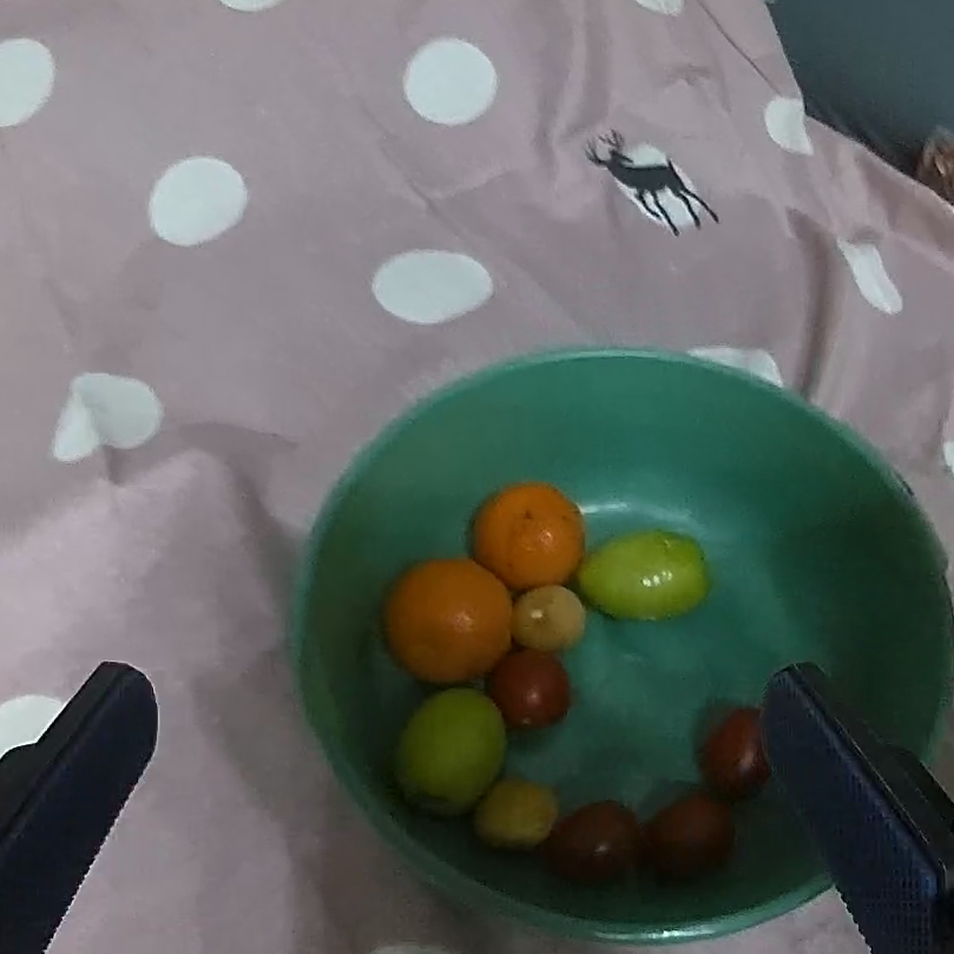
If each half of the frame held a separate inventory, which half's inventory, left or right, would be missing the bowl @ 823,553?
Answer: left
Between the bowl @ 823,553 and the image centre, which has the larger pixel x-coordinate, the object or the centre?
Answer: the object
